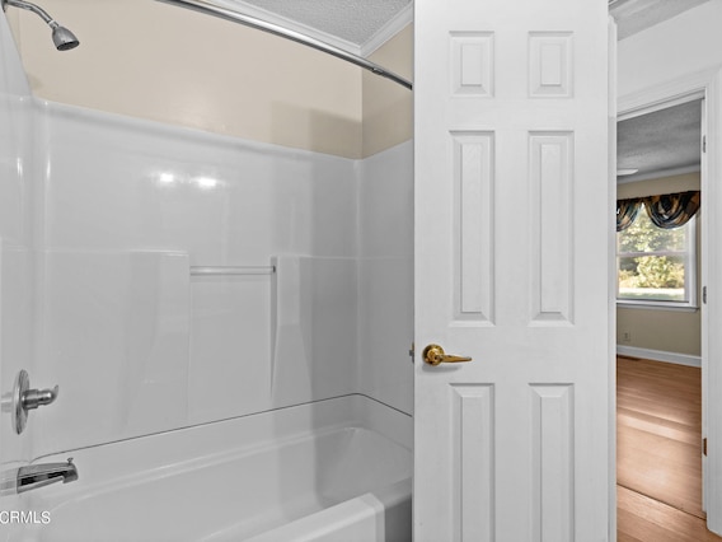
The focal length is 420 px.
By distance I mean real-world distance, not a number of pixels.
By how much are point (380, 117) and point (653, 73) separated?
1.44 meters

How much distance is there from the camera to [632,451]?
9.39ft

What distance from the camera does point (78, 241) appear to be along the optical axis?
5.12 ft

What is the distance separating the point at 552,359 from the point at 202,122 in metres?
1.72

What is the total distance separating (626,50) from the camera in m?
2.40

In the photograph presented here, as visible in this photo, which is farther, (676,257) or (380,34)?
(676,257)

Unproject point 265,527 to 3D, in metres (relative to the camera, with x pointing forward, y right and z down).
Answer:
(1.80, -0.42, 1.11)

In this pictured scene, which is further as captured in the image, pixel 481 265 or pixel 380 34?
pixel 380 34

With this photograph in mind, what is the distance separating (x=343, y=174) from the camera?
7.68ft

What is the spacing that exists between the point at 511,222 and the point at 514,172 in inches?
6.3

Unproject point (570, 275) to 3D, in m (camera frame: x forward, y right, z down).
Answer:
(1.40, 0.68, 0.01)

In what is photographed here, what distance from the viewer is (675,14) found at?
216cm

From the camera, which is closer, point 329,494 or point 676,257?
point 329,494

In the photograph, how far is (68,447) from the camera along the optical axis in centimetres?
153

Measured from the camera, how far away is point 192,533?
166 cm

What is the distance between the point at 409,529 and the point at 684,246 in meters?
6.34

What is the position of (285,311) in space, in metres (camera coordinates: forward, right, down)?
(2.08, -0.38, 0.20)

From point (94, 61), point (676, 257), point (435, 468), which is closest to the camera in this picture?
point (435, 468)

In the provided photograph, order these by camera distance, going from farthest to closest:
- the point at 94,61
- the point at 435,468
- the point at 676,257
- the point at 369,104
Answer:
1. the point at 676,257
2. the point at 369,104
3. the point at 94,61
4. the point at 435,468

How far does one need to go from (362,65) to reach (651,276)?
20.6 feet

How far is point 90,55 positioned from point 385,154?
54.3 inches

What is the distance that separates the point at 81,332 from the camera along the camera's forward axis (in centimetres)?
157

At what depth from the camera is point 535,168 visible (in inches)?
54.7
